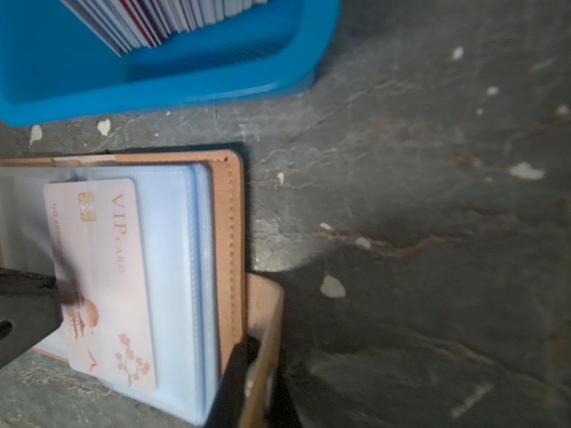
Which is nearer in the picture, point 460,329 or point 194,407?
point 460,329

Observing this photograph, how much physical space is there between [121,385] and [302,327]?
0.303ft

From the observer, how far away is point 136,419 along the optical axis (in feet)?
0.41

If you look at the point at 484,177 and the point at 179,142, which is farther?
the point at 179,142

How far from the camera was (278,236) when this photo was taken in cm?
9.0

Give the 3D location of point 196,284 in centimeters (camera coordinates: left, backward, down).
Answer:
(3.3, -9.1, 2.4)

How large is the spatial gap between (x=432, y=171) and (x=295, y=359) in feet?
0.24

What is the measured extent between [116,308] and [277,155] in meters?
0.09

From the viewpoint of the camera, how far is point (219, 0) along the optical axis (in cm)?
7.2

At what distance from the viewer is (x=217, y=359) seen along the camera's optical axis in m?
0.10

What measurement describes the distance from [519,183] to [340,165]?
0.04 metres

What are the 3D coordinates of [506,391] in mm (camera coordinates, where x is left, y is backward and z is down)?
(-59, -78, 44)

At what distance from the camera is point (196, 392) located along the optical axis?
0.10 meters

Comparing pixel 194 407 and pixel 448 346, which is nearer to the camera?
pixel 448 346

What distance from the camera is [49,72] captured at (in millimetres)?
74

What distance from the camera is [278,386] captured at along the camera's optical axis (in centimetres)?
7.4

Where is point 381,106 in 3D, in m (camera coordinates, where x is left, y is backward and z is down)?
(-0.027, -0.077, -0.028)

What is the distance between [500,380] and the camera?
78mm

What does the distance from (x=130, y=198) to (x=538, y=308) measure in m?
0.13

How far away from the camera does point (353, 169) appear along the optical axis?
3.18 inches

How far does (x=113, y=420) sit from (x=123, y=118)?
0.15 metres
